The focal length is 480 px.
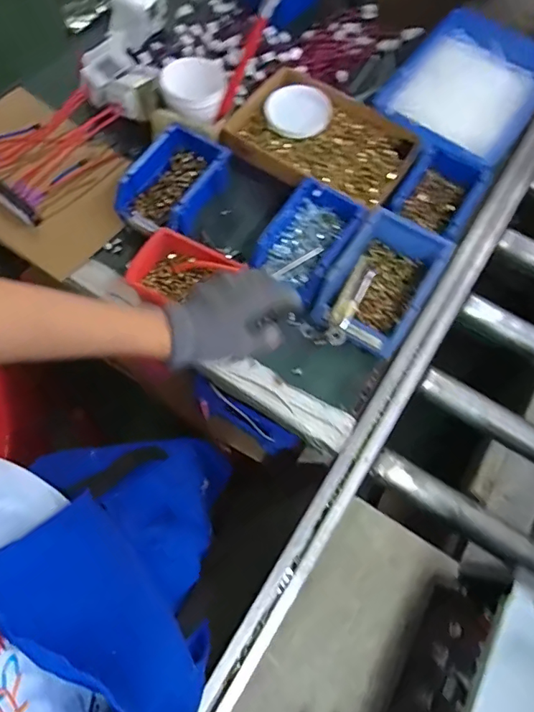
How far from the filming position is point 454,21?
2.753 ft

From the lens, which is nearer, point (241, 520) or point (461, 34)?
point (461, 34)

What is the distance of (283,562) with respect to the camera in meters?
0.607

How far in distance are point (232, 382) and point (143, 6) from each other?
2.231ft

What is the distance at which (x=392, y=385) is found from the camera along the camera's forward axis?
0.699 metres

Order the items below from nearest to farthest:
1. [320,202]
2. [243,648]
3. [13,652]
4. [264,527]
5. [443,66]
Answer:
[13,652] < [243,648] < [320,202] < [443,66] < [264,527]

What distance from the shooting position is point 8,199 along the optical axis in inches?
27.75

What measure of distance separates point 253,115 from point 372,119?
0.191 metres

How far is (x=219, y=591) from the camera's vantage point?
1036mm

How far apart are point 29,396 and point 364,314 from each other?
2.288 ft

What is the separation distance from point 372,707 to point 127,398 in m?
0.713

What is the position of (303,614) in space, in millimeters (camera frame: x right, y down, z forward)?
(44, 311, 583)

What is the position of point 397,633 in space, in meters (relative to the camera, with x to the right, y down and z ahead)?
(0.156, 0.330, 0.574)

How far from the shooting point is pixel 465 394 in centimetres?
70.4

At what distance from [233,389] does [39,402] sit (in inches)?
21.48

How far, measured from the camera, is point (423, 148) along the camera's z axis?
0.720 m

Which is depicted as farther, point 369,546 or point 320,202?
point 320,202

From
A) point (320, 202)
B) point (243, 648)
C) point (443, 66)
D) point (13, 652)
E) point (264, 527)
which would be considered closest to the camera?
point (13, 652)

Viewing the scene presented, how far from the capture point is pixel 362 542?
605 millimetres

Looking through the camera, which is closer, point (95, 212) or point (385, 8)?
point (95, 212)

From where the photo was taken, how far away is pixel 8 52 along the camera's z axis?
130.7 centimetres

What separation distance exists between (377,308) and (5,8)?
123.5 cm

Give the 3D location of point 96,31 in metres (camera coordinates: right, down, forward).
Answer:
(-0.292, -0.555, 0.826)
